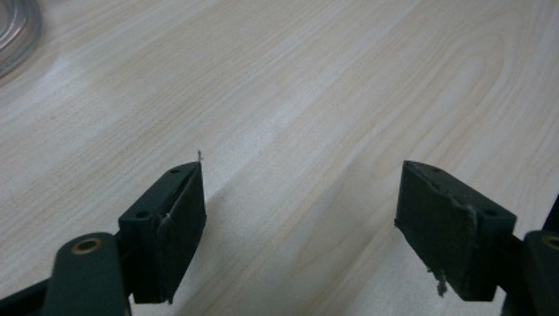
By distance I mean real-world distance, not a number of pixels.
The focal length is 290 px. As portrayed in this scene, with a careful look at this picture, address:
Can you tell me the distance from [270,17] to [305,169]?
9.3 cm

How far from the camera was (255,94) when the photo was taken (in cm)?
13.7

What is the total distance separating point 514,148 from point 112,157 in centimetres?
18.4

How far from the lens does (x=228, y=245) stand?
0.107m

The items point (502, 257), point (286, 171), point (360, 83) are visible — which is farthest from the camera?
point (360, 83)

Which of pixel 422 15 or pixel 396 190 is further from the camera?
pixel 422 15

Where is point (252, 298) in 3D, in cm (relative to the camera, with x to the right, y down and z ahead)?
(-0.9, 4.9, 10.0)

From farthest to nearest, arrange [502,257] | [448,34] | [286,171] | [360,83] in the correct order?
[448,34] → [360,83] → [286,171] → [502,257]

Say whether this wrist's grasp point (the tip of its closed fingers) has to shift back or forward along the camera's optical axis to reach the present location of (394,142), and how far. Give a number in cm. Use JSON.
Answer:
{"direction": "forward", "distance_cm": 1.9}

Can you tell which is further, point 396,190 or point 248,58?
point 248,58

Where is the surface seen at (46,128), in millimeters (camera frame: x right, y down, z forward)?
(-98, -12, 120)

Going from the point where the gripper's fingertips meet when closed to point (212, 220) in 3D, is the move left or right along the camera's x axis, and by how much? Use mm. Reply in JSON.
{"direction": "left", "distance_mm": 36}

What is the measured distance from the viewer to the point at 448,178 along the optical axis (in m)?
0.081

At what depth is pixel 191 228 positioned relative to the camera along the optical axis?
81mm

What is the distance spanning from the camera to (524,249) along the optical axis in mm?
61

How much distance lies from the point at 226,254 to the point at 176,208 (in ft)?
0.140

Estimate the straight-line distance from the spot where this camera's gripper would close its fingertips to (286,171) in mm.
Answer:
11

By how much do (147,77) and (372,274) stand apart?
0.431 feet

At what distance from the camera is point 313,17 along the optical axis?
0.533 ft

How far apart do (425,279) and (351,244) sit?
3.0 centimetres

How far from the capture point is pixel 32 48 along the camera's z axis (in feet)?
0.447

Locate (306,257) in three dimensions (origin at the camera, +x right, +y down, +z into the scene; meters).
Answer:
(0.011, 0.038, 0.107)

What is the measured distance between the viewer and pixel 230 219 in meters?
0.111

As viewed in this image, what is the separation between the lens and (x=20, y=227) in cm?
10.3

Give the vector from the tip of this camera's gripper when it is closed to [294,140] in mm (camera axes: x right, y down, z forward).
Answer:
(-3, -14, 16)

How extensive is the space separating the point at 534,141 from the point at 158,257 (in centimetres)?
17.3
